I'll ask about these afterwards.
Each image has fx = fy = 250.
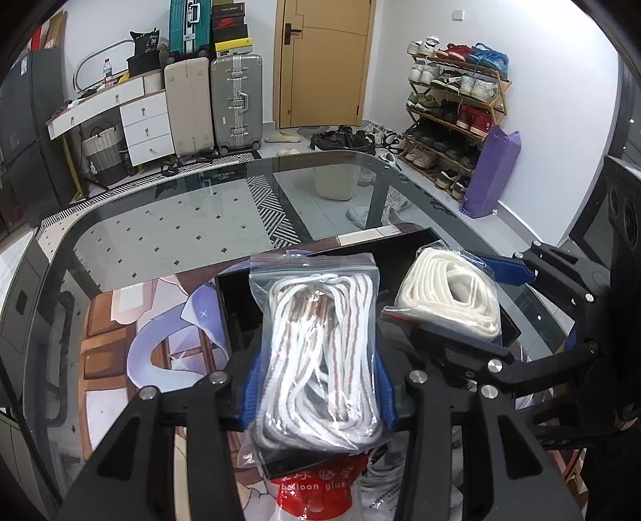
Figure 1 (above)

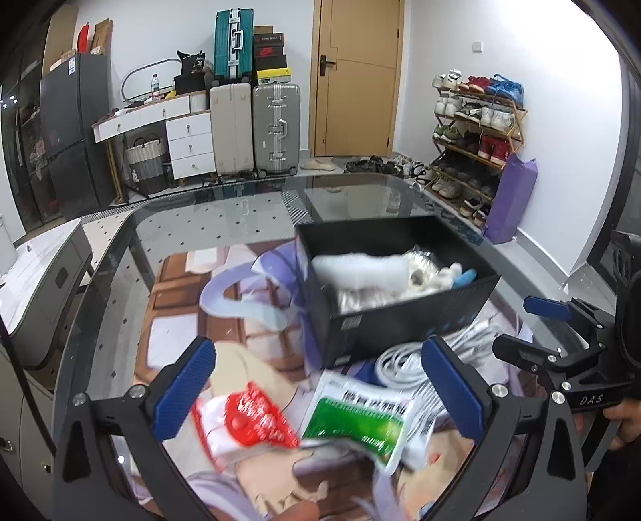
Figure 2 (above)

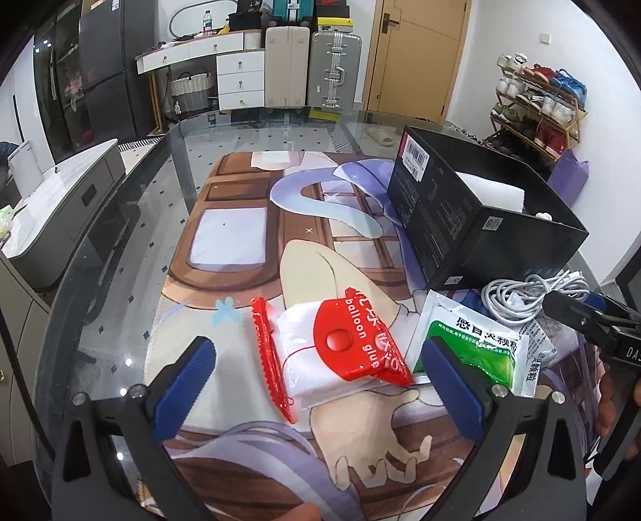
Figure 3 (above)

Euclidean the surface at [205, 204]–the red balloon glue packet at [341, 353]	174mm.
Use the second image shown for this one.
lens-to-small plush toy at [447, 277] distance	222mm.
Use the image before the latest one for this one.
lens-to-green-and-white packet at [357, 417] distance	152mm.
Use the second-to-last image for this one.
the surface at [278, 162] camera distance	1734mm.
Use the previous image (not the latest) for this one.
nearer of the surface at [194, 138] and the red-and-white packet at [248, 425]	The red-and-white packet at [248, 425].
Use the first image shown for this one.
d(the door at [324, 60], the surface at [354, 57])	319mm.
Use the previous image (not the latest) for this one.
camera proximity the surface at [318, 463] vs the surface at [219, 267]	The surface at [318, 463].
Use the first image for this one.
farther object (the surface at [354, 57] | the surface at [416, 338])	The surface at [354, 57].
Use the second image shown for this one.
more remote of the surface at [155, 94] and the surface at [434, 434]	The surface at [155, 94].
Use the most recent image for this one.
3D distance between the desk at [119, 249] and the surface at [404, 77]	2544mm.
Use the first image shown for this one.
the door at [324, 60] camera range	1658mm.
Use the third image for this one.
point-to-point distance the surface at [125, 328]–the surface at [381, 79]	2498mm.
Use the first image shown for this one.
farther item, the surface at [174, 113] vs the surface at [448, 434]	The surface at [174, 113].
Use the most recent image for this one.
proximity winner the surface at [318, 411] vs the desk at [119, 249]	The surface at [318, 411].
